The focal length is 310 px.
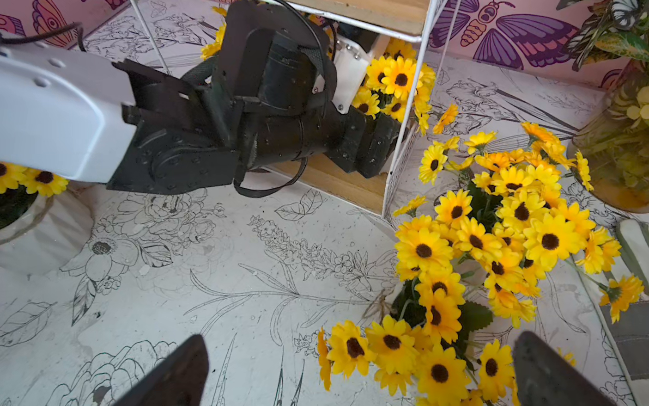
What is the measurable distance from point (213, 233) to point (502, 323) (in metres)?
0.362

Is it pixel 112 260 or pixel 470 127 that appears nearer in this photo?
pixel 112 260

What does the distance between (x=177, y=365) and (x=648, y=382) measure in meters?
0.449

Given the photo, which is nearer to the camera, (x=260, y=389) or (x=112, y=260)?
(x=260, y=389)

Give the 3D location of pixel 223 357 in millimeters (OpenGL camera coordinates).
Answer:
(-101, -147, -351)

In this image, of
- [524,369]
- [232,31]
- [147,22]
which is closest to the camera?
[524,369]

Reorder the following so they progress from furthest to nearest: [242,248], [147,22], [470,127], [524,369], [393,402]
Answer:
[147,22]
[470,127]
[242,248]
[393,402]
[524,369]

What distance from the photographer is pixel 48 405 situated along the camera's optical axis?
0.346 meters

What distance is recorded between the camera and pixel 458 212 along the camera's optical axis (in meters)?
0.259

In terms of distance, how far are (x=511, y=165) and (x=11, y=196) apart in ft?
1.660

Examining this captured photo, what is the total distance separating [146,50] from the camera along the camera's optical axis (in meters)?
0.621

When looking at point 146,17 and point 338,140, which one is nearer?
point 338,140

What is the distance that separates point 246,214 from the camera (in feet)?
1.415

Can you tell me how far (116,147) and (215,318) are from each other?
22.4cm

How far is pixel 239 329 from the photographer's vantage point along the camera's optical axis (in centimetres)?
36.3

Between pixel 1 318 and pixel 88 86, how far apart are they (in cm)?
34.4

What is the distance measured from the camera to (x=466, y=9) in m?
0.530

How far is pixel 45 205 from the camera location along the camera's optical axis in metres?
0.373

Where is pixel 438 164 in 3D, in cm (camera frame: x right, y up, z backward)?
(11.1, 3.5, -28.8)

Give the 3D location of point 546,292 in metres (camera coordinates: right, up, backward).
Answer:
(0.267, -0.099, -0.353)

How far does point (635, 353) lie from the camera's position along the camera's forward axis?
1.017 ft

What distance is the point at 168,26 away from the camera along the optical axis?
0.660 m

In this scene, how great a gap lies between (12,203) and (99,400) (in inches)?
8.12
